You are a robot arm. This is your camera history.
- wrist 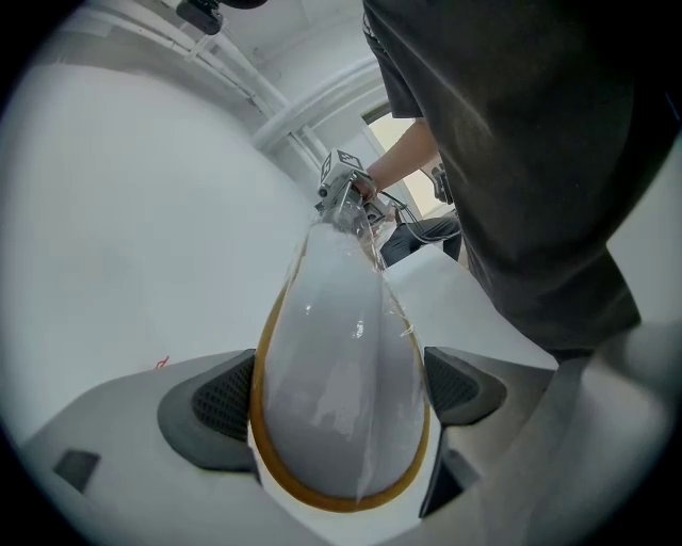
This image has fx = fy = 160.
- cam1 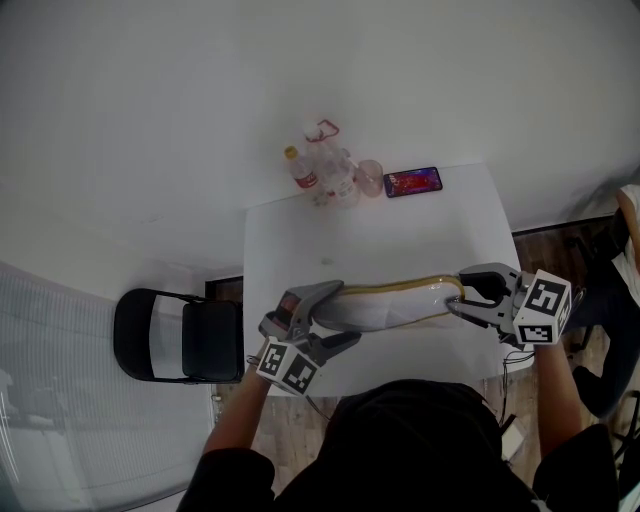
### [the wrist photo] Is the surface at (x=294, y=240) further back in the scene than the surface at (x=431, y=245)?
yes

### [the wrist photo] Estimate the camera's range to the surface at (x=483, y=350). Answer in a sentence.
It's roughly 18.8 cm from the lens.

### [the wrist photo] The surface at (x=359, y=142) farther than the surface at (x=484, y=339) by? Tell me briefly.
by 149.6 cm

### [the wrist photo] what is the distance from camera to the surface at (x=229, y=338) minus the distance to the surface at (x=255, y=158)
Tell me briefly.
Estimated -81.7 cm.

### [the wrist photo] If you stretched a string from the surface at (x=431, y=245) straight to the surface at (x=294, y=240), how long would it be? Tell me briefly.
Estimated: 84.6 cm.

